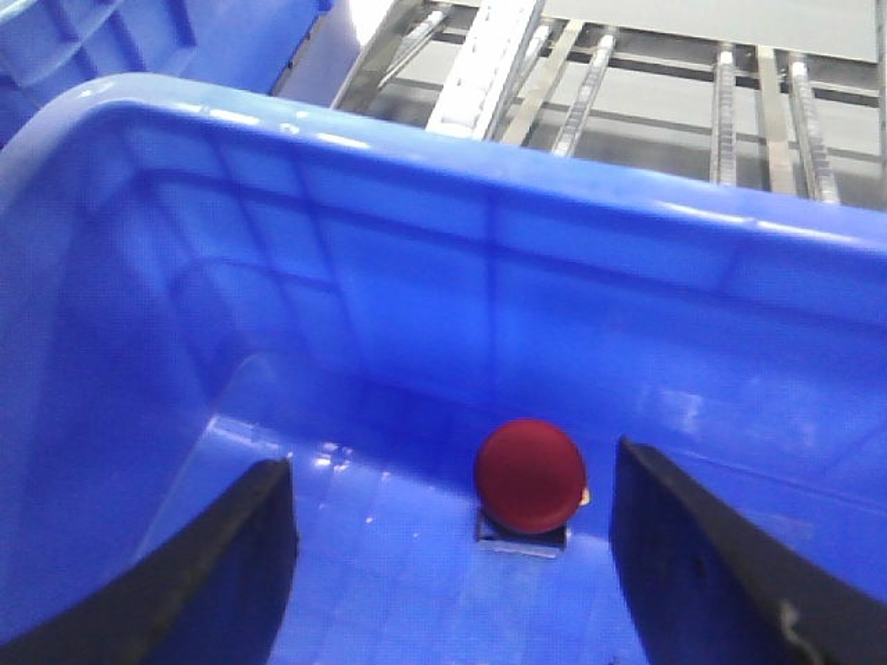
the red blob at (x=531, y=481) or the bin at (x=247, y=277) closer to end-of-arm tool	the red blob
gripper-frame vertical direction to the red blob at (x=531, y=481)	down
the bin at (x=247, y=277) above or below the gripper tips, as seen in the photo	above
